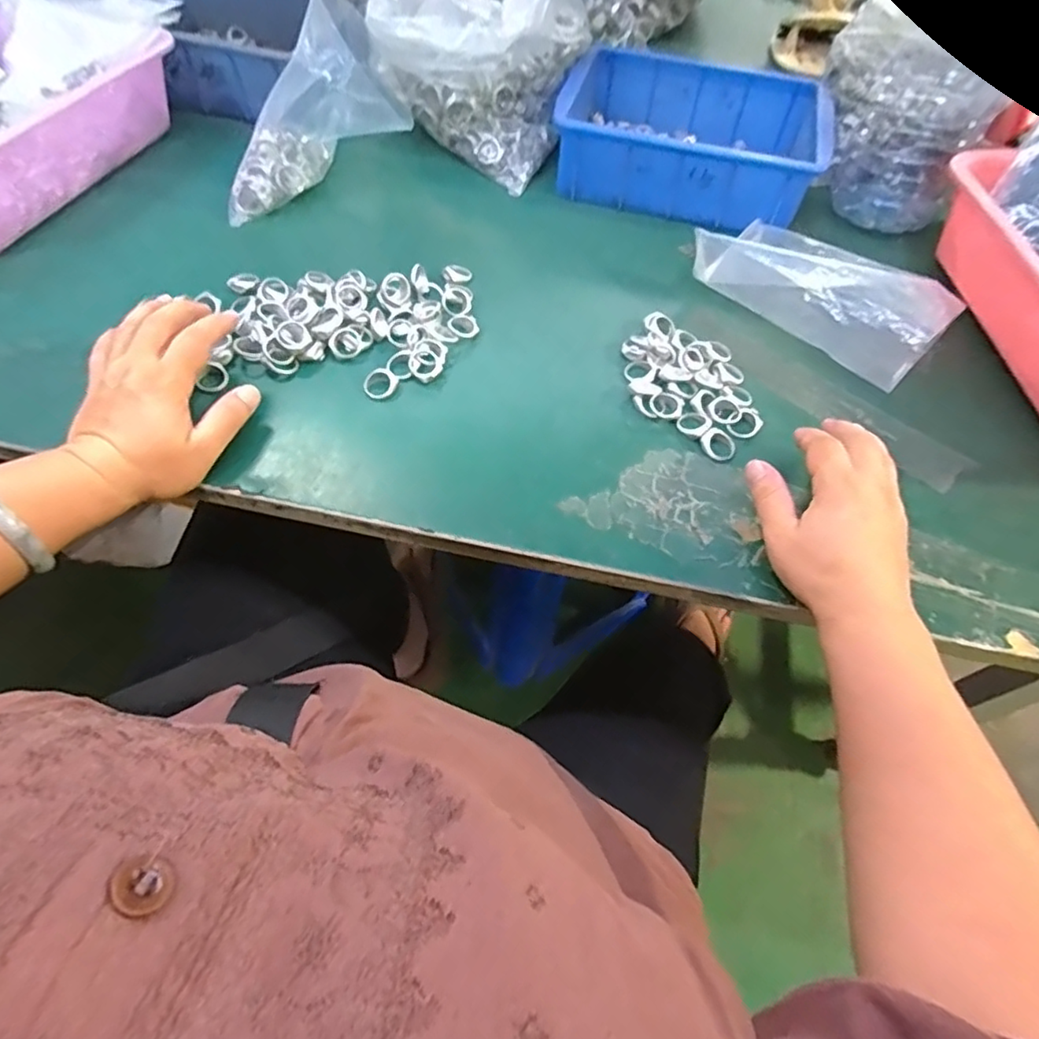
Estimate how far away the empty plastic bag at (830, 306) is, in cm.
48.7
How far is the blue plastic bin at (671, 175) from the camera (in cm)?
59.5
